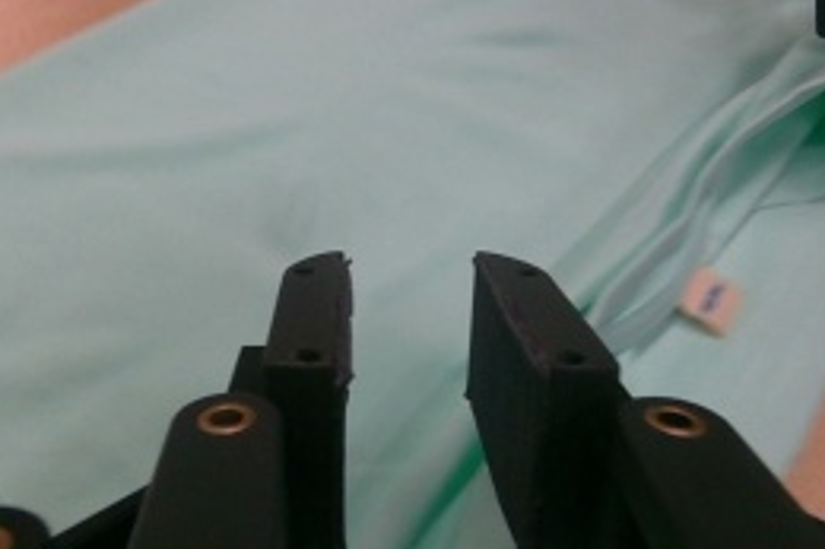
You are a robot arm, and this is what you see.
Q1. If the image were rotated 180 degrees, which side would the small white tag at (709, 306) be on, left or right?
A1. left

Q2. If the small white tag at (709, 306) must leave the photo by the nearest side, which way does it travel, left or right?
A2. right

